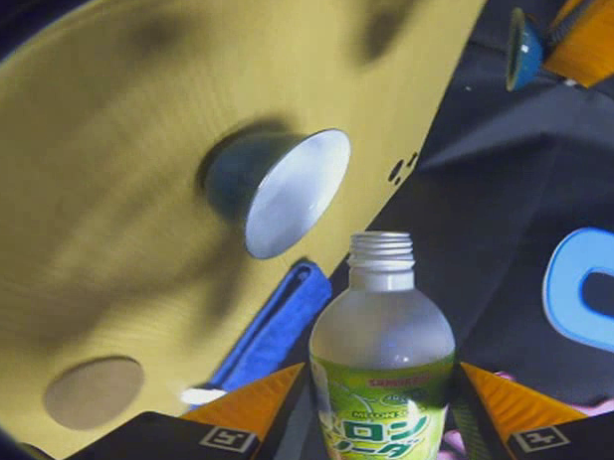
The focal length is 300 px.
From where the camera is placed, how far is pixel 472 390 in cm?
9.3

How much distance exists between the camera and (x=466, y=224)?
1.635 feet

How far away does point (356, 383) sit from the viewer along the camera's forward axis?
99 millimetres

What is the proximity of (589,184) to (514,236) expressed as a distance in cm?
25.3

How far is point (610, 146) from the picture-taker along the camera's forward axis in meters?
0.346

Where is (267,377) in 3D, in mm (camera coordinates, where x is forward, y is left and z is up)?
(125, 23, -76)

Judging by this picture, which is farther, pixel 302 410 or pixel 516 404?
pixel 302 410

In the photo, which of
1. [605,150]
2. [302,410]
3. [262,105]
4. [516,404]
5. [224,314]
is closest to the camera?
[516,404]

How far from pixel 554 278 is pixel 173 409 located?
1.947 ft

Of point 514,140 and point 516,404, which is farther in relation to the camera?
point 514,140

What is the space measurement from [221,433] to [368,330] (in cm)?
7.1

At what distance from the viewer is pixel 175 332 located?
0.199 m

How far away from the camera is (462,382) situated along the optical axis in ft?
0.347

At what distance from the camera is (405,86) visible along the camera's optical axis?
1.058 ft

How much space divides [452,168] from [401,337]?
59.6 cm

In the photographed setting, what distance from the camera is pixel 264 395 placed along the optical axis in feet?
0.348

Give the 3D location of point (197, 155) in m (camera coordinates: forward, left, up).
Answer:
(0.147, 0.061, 0.046)

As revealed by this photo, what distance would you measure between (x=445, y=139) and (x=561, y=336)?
0.531 m

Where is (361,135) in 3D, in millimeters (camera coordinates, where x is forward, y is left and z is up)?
(307, -53, 117)

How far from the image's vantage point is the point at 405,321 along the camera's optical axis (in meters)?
0.106

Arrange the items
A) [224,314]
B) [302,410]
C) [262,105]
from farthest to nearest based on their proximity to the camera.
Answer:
[224,314], [262,105], [302,410]

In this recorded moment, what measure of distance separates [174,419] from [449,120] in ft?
2.392

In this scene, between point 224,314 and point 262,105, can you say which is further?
point 224,314
